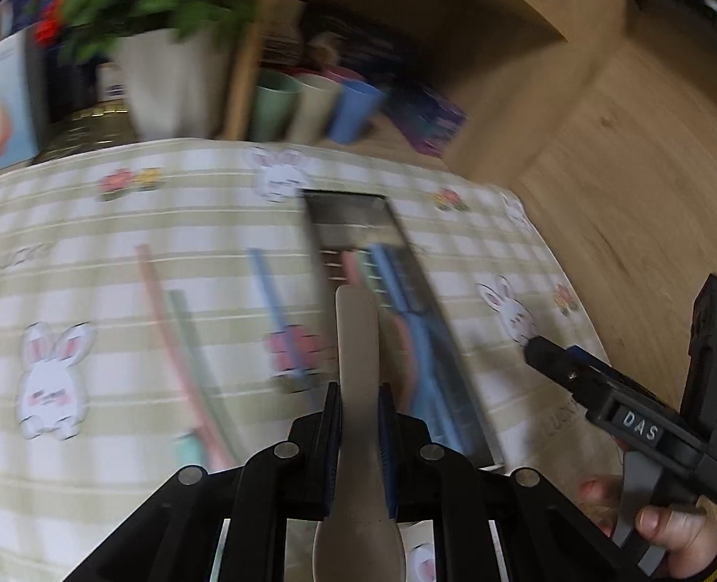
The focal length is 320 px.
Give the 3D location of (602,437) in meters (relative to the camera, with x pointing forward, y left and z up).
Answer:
(0.296, -0.333, -0.192)

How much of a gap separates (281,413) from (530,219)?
0.580 meters

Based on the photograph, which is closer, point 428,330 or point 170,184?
point 428,330

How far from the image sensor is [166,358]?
0.625 feet

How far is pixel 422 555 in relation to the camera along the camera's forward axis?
166mm

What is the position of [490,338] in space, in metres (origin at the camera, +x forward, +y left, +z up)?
(0.315, -0.142, -0.050)

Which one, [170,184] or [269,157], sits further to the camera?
[269,157]

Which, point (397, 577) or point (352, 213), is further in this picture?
point (352, 213)

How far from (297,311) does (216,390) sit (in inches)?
3.62

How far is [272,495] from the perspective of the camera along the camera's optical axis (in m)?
0.058

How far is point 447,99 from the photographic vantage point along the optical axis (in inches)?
21.46

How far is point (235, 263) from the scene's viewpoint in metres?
0.257

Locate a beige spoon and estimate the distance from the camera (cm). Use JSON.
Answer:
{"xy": [358, 430], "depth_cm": 10.5}

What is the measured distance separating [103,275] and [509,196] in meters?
0.650

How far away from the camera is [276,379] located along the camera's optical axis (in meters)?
0.214

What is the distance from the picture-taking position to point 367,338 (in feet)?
0.416

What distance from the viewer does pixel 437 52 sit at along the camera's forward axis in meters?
0.551

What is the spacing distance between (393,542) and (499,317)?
12.12 inches
